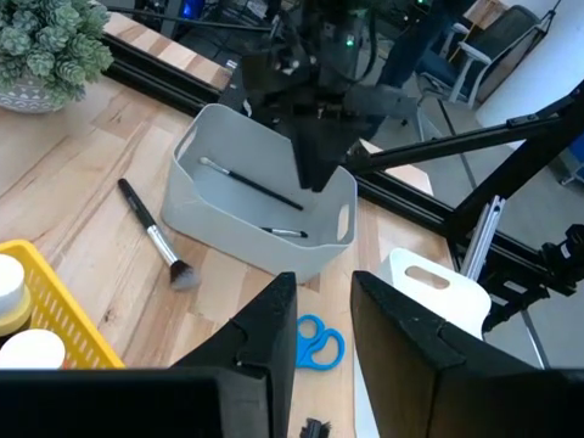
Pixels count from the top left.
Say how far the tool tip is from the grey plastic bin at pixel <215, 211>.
Distance is 0.272 metres.
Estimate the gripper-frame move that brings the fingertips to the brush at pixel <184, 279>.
The gripper should go 0.111 metres left, 0.117 metres down and 0.227 metres forward.
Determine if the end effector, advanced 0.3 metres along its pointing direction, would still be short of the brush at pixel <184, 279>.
No
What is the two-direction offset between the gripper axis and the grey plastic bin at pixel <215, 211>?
You'd move 0.083 metres left and 0.060 metres down.
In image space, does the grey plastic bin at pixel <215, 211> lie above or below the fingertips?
The grey plastic bin at pixel <215, 211> appears above the fingertips in the image.
